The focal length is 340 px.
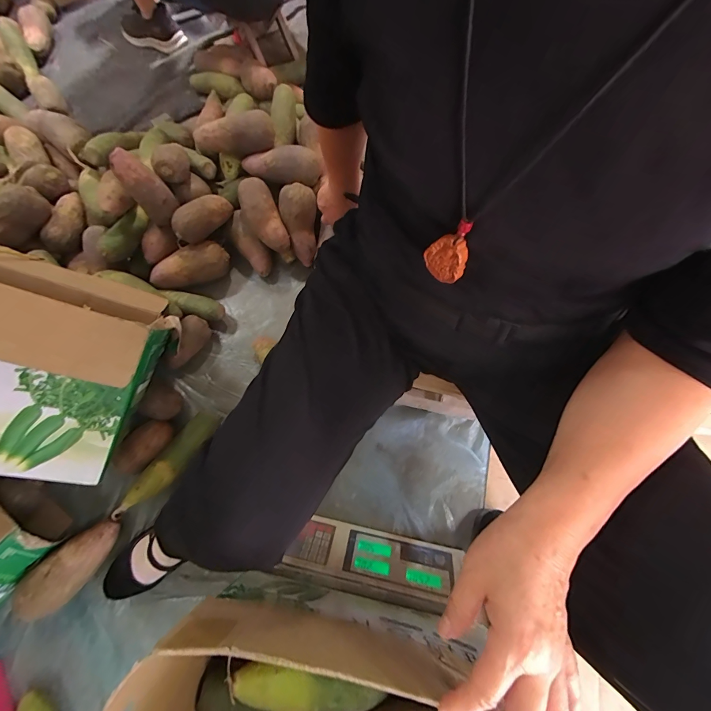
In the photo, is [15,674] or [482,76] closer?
[482,76]

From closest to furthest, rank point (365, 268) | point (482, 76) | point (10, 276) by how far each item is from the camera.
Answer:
point (482, 76) → point (365, 268) → point (10, 276)

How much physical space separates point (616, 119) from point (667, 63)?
0.074 feet

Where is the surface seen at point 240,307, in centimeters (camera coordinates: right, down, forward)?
(-26.3, -11.0, 78.2)

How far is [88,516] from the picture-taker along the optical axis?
0.64 metres

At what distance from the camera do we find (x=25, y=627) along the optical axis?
0.58 metres

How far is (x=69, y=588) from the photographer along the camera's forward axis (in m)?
0.55

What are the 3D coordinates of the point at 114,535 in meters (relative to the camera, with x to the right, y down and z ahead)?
(-0.426, 0.318, 0.601)

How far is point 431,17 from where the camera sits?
0.557ft

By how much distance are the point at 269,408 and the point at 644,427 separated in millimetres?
293

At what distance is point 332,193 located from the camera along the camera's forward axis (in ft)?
1.92

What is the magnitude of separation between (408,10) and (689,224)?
18.3 cm

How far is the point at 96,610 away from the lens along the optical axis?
1.926 feet

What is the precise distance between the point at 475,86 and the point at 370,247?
190 millimetres

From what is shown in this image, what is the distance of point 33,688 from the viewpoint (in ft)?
1.72

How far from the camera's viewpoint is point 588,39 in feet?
0.48

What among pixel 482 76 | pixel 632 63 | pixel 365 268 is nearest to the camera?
pixel 632 63

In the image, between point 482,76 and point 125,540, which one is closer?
point 482,76

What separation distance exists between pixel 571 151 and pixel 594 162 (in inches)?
0.49

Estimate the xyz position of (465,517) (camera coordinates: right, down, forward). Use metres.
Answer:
(0.203, 0.298, 0.627)

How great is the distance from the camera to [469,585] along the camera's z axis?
0.25 m

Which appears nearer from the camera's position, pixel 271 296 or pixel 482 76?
pixel 482 76

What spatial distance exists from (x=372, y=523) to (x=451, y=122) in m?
0.61
